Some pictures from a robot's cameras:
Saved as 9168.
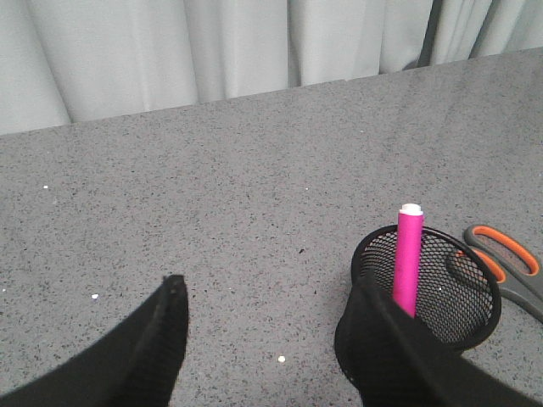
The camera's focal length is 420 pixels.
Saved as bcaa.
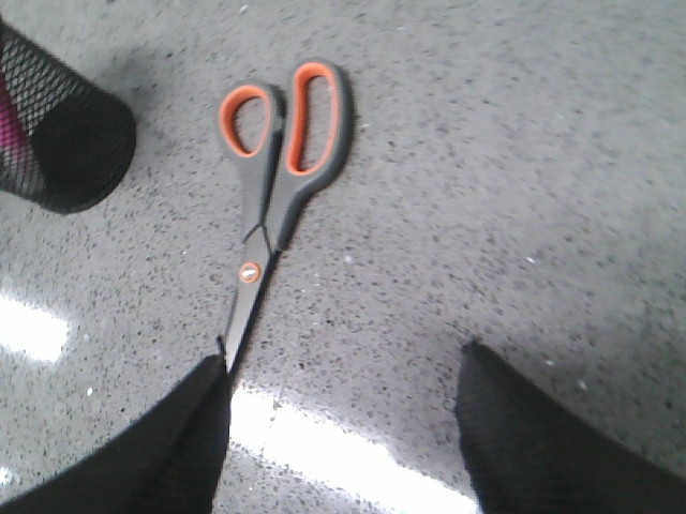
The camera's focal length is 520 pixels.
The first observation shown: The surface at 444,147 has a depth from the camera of 52 cm.
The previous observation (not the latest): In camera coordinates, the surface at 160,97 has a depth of 53 cm.
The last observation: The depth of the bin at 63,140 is 30 cm.
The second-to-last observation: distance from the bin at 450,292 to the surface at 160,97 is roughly 40 cm
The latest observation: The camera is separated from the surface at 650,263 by 22 cm.
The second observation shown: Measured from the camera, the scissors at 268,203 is 27 cm away.
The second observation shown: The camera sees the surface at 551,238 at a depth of 23 cm.
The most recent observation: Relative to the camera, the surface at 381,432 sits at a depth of 23 cm.
